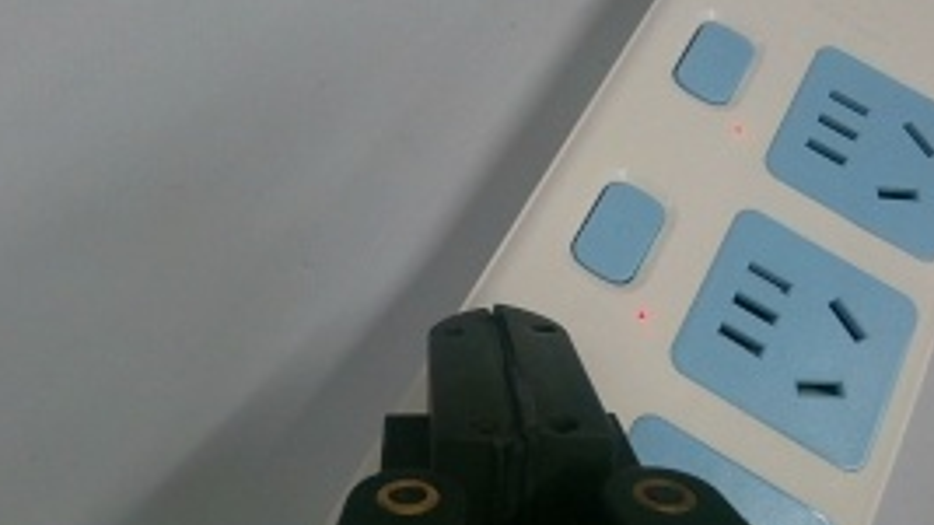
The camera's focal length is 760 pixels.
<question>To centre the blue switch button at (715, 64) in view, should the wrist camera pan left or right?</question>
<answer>right</answer>
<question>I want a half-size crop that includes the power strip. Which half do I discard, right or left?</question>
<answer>left</answer>
